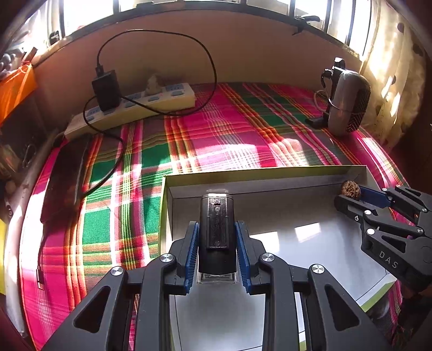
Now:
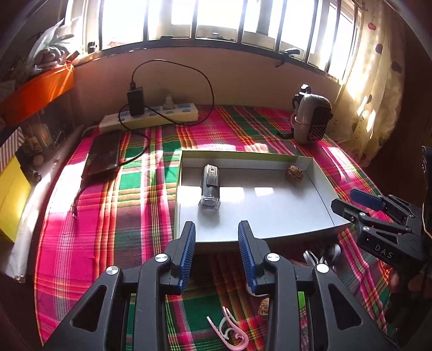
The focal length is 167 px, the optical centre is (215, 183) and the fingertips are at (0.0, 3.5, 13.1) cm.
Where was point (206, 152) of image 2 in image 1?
[207, 173]
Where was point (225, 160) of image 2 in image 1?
[239, 183]
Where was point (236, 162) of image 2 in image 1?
[258, 184]
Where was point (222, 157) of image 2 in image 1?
[233, 179]
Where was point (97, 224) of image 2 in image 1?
[67, 296]
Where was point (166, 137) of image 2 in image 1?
[149, 139]
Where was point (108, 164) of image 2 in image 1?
[67, 198]
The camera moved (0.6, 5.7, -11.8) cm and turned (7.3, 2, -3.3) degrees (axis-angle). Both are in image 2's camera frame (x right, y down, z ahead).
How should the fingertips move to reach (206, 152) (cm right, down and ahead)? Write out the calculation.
In image 1: (207, 173)
Lens distortion: small
With the camera's turn undone = (207, 173) rotated by (-7.3, -2, 3.3) degrees = (201, 194)
Shift in y = 194 − 152 = 42 px
Pixels from centre = 194 − 183 = 11 px
Depth = (focal length × move down − pixels from centre × move ahead) / shift = (167 × 5.7 − 11 × (-11.8)) / 42 = (951.9 − (-129.8)) / 42 = 1081.7 / 42 = 25.8 cm
Right of the camera = (x − centre x) × depth / focal length = (206 − 215) × 25.8 / 167 = -1.4 cm
Down from the camera = (y − centre y) × depth / focal length = (152 − 183) × 25.8 / 167 = -4.8 cm
Offset = (right, down, depth) − fingertips = (-1.4, -4.8, 25.8) − (0.0, 3.5, 13.1) = (-1.4, -8.3, 12.7) cm
Between the fingers? no
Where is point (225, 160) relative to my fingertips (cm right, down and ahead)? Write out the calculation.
In image 1: (239, 183)
Lens distortion: small
With the camera's turn undone = (239, 183) rotated by (-7.3, -2, 3.3) degrees = (233, 206)
Shift in y = 206 − 160 = 46 px
Pixels from centre = 206 − 183 = 23 px
Depth = (focal length × move down − pixels from centre × move ahead) / shift = (167 × 5.7 − 23 × (-11.8)) / 46 = (951.9 − (-271.4)) / 46 = 1223.3 / 46 = 26.6 cm
Right of the camera = (x − centre x) × depth / focal length = (225 − 215) × 26.6 / 167 = 1.6 cm
Down from the camera = (y − centre y) × depth / focal length = (160 − 183) × 26.6 / 167 = -3.7 cm
Offset = (right, down, depth) − fingertips = (1.6, -3.7, 26.6) − (0.0, 3.5, 13.1) = (1.6, -7.2, 13.5) cm
Between the fingers? no
